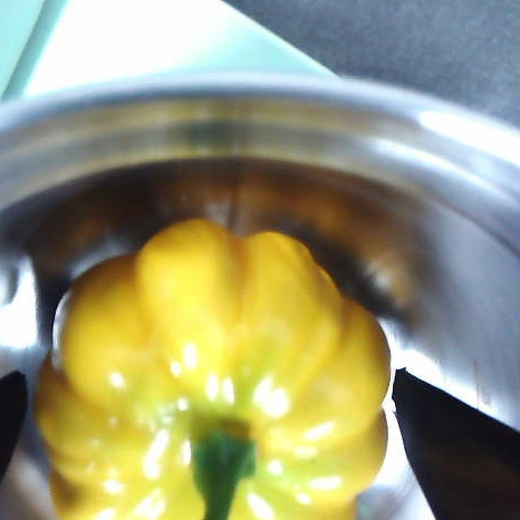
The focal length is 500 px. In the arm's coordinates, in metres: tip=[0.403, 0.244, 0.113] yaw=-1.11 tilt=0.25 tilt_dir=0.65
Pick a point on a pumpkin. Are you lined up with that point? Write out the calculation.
Pumpkin: at (215, 431)
Spot straight below the gripper: (212, 387)
Gap right in the picture ≈ 0.001 m
Gap up in the picture ≈ 0.002 m
Picture right, in the arm's axes = (cos(yaw), sin(yaw)) = (cos(-1.11), sin(-1.11)) = (0.445, -0.896)
Picture up, in the arm's axes = (-sin(yaw), cos(yaw)) = (0.896, 0.445)
Move = gap right × picture right + gap up × picture up = 0.001 × (0.445, -0.896) + 0.002 × (0.896, 0.445) = (0.002, 0.000) m
Target = tip + move = (0.403, 0.244) + (0.002, 0.000) = (0.405, 0.244) m
Distance to move = √(0.002² + 0.000²) = 0.002 m
Lined up (within 0.02 m)? 0.002 < 0.02, so yes
